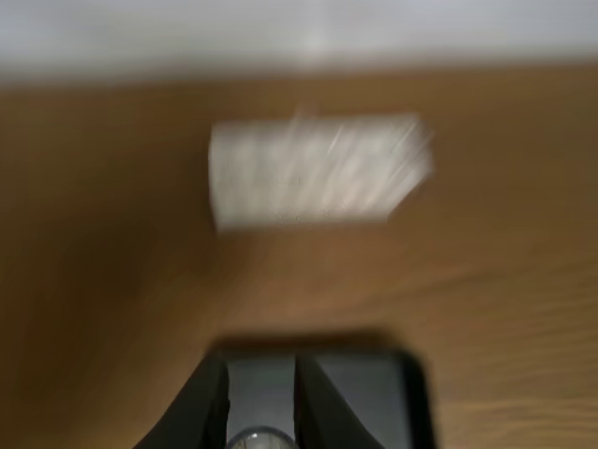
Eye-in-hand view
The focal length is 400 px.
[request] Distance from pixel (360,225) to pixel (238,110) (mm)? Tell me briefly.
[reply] About 196 mm apart.
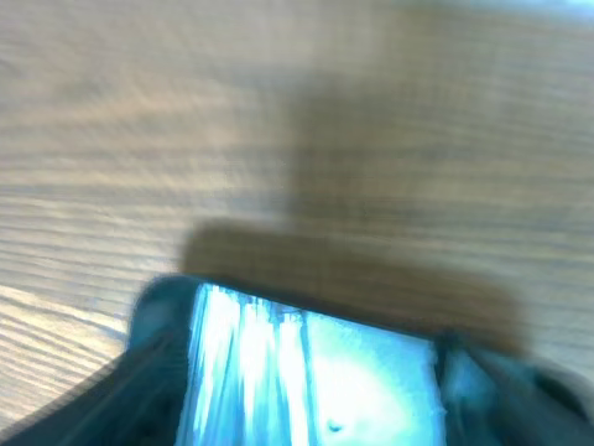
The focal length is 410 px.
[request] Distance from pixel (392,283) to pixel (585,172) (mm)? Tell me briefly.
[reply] About 98 mm apart.
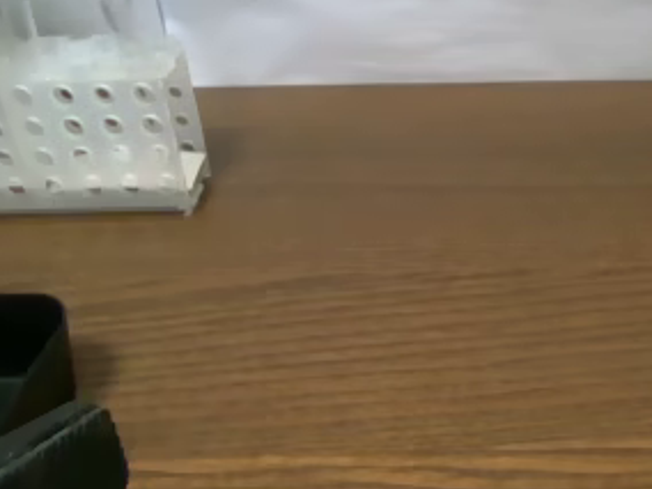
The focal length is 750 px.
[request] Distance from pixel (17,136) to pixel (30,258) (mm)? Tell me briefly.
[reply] About 71 mm apart.
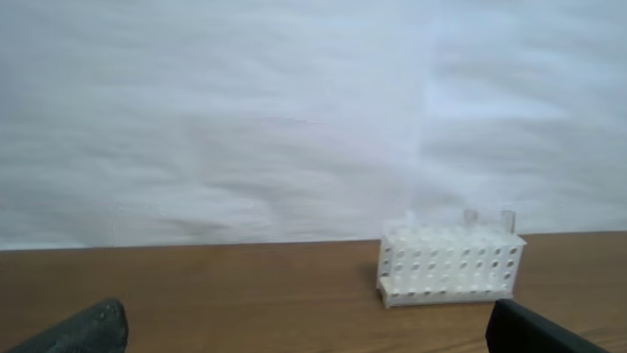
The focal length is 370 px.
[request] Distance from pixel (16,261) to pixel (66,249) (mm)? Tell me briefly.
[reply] About 67 mm apart.
